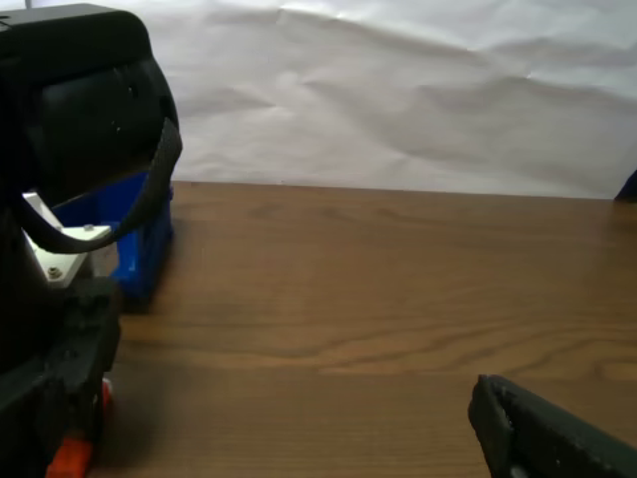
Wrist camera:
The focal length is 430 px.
What's the camera depth reading for the spot at pixel (347, 287)? Use a full sentence.

From the lens, the spot at pixel (347, 287) is about 389 mm away.

What's the camera depth reading for the spot at pixel (421, 51)? Use a full sentence.

From the lens, the spot at pixel (421, 51) is about 494 mm away.

What's the camera depth reading for the spot at pixel (596, 456)? Use a full sentence.

From the lens, the spot at pixel (596, 456) is about 65 mm away.

What's the camera depth reading for the spot at pixel (579, 412)? Use a full sentence.

From the lens, the spot at pixel (579, 412) is about 299 mm away.

What's the camera depth reading for the spot at pixel (425, 229)? Use a full sentence.

From the lens, the spot at pixel (425, 229) is about 489 mm away.

